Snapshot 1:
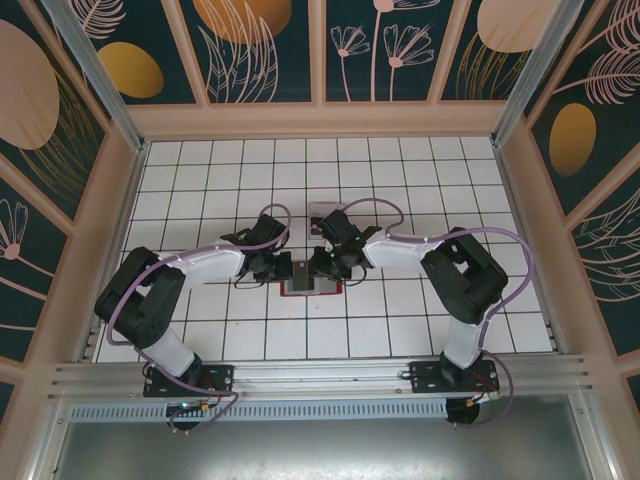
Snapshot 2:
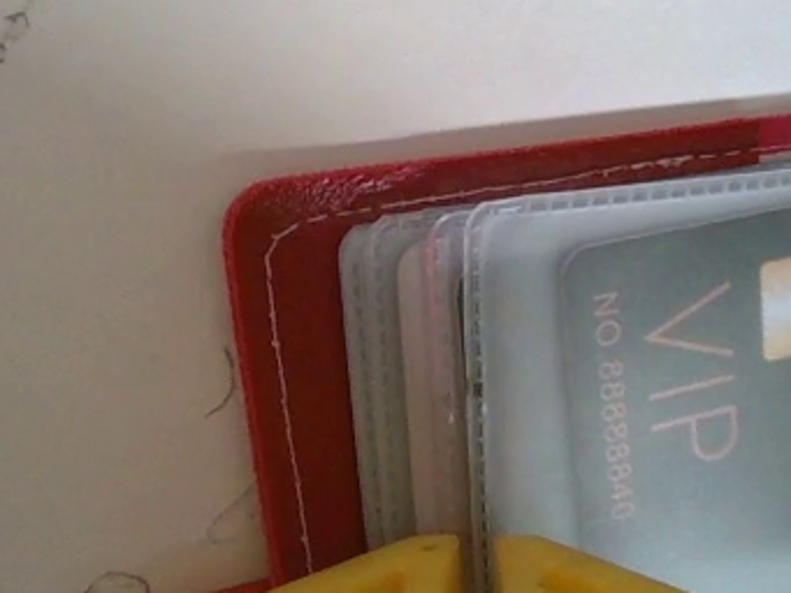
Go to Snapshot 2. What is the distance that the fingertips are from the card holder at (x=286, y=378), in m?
0.028 m
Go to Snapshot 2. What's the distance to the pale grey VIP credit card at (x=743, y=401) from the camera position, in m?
0.100 m
